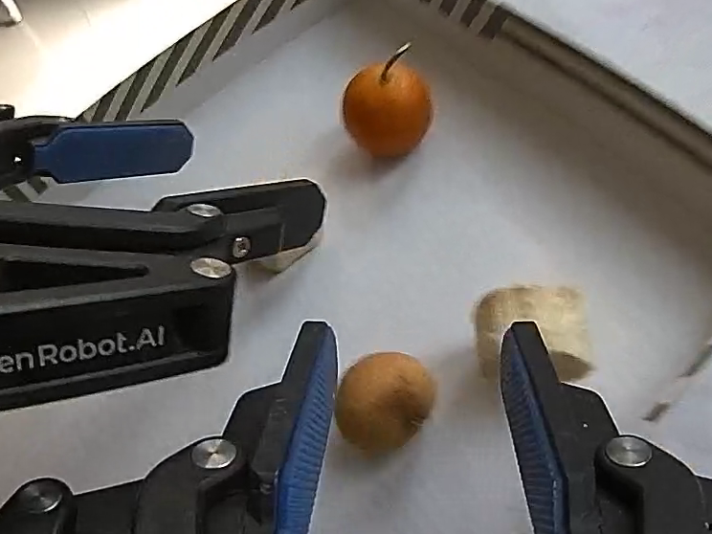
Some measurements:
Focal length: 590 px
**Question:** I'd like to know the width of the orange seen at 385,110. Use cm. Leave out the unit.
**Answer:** 3.1

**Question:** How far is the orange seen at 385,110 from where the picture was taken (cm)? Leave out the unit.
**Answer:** 19.6

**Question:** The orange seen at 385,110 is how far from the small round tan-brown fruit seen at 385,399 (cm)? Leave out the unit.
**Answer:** 9.5

